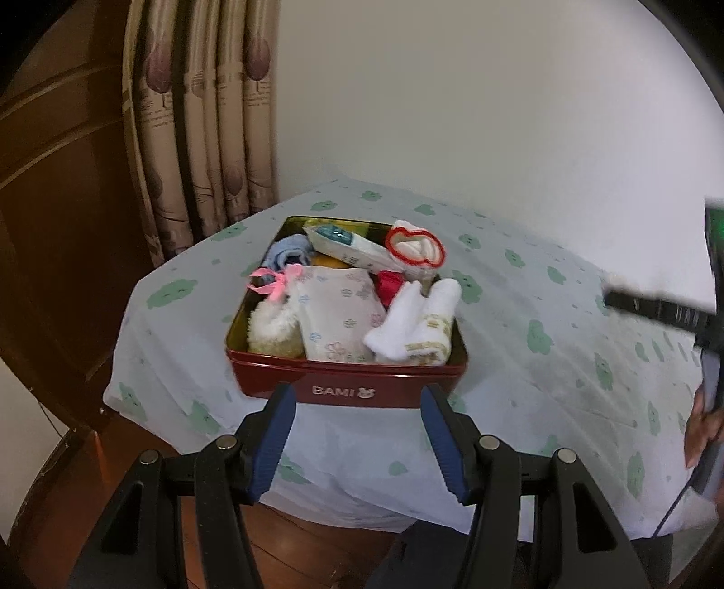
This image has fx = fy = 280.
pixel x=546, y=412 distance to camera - 217 mm
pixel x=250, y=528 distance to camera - 515 mm
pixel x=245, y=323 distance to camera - 212 mm
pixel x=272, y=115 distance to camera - 655 mm
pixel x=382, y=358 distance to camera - 198 mm
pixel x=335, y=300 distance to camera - 220 mm
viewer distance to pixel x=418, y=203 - 584 mm
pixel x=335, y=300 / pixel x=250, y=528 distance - 689 mm
